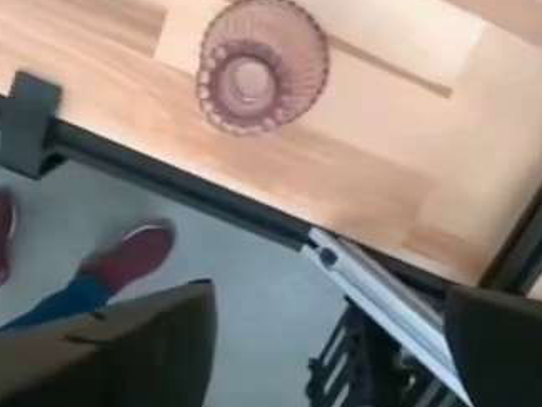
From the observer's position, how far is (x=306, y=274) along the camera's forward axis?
4.250 ft

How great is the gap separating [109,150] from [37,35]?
73 mm

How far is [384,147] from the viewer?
312 millimetres

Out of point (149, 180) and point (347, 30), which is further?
point (149, 180)

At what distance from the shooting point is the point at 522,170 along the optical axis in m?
0.310

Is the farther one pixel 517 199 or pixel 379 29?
pixel 517 199

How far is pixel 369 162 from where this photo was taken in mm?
316

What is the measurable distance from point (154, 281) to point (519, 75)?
115.9 cm

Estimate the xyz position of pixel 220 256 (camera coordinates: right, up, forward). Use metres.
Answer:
(-0.119, -0.127, 1.308)

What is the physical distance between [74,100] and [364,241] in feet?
0.627

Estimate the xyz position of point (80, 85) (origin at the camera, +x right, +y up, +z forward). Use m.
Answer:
(-0.108, 0.067, 0.313)

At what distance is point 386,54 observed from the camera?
29.3 cm

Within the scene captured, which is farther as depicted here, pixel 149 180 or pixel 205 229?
pixel 205 229

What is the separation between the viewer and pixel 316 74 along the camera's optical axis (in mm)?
290

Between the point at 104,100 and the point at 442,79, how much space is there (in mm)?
191

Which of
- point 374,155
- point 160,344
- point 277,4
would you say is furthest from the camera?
point 374,155

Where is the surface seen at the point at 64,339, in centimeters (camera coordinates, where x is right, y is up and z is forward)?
(-2.4, -1.6, 6.3)

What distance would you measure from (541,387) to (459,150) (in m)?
0.248

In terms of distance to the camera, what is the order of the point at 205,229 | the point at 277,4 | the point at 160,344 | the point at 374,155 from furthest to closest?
1. the point at 205,229
2. the point at 374,155
3. the point at 277,4
4. the point at 160,344

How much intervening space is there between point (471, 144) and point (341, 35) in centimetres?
9.6

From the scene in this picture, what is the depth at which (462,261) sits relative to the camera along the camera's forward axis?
1.097 feet

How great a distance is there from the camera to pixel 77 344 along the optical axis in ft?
0.198

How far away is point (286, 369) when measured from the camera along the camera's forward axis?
4.581 ft
